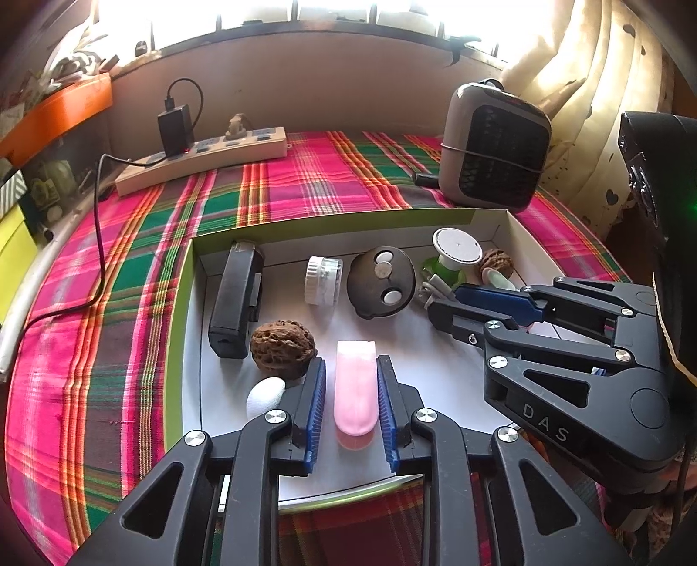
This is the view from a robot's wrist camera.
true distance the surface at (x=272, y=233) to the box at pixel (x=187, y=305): 2.6in.
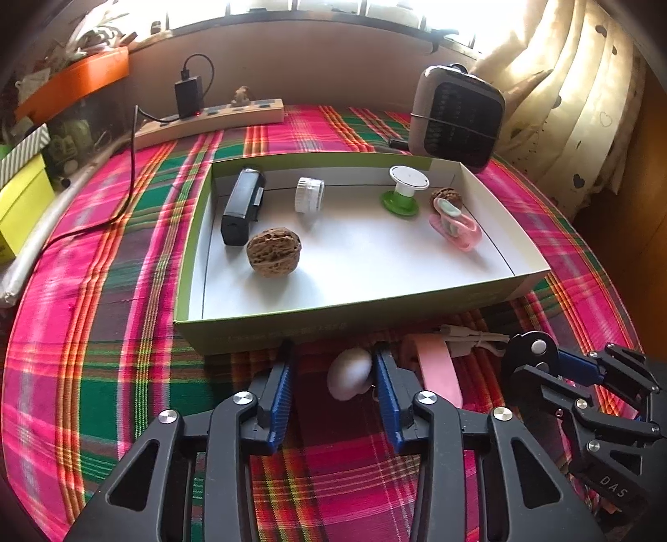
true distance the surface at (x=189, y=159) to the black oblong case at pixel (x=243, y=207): 7.1in.
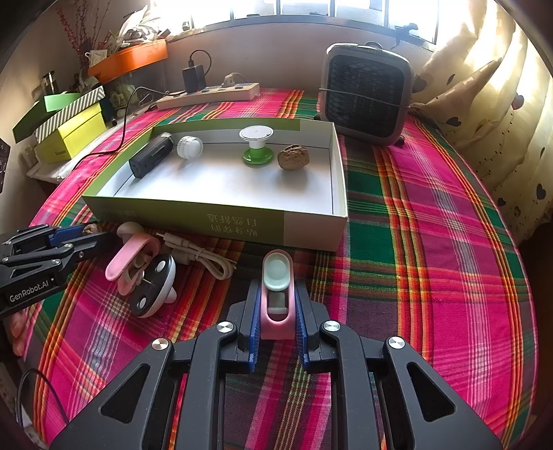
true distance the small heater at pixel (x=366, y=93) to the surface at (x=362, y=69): 1.3in.
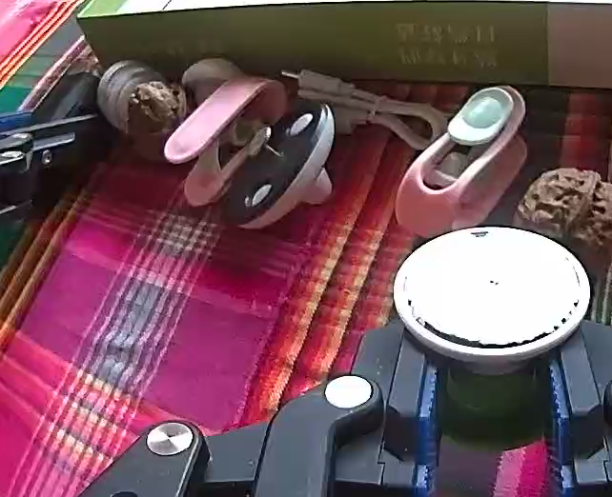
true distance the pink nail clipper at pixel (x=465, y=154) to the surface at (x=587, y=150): 1.6in.
